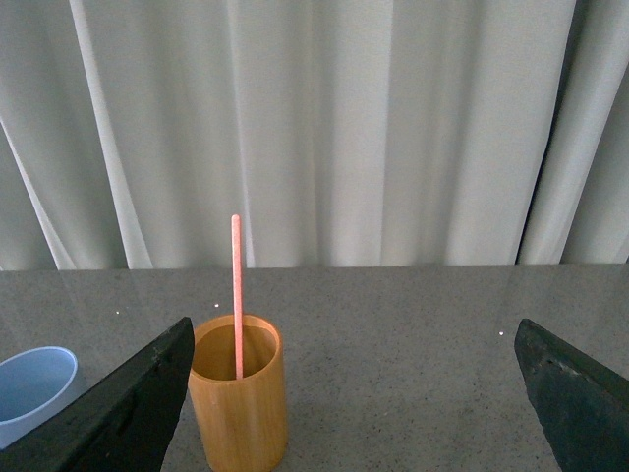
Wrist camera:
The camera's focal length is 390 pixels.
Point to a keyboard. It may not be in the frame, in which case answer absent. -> absent
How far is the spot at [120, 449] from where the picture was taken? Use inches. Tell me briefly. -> 2.7 inches, roughly.
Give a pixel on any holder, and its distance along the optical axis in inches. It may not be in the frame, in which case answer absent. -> [239, 403], 11.6 inches
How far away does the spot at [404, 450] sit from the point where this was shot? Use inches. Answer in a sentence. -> I'd say 14.6 inches.
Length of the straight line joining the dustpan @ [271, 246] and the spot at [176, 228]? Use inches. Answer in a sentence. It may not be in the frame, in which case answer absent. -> absent
